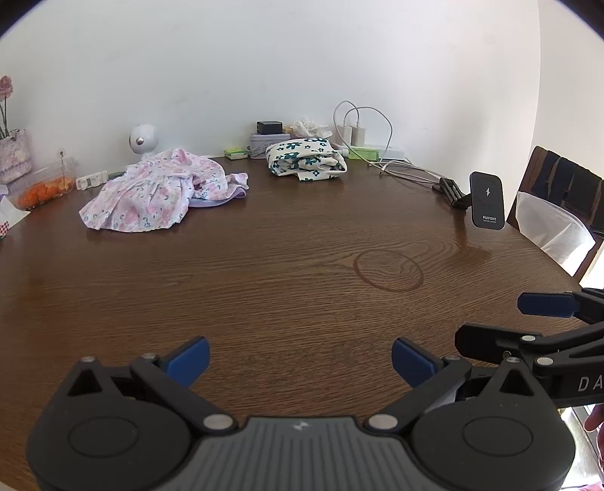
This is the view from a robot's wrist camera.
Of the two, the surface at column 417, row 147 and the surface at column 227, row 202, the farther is the surface at column 417, row 147.
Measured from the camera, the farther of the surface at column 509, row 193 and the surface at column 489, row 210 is the surface at column 509, row 193.
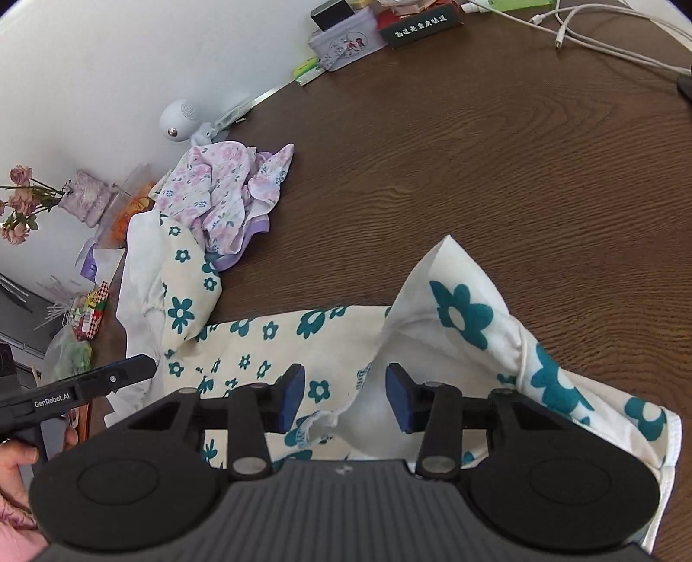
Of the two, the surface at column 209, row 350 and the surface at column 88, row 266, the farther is the surface at column 88, row 266.
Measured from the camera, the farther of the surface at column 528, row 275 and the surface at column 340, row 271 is the surface at column 340, row 271.
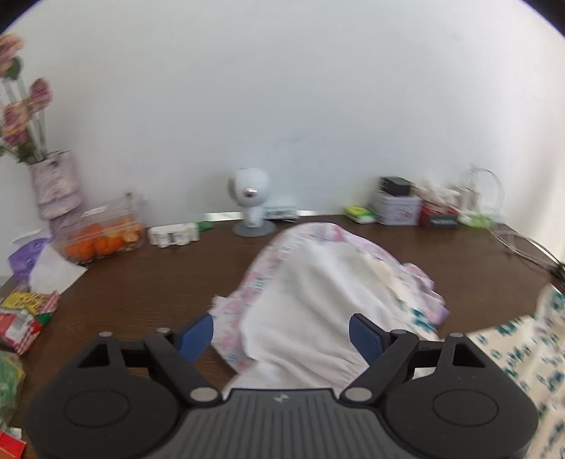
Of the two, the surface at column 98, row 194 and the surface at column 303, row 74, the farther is the surface at column 98, row 194.
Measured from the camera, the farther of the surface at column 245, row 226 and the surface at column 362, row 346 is the surface at column 245, row 226.
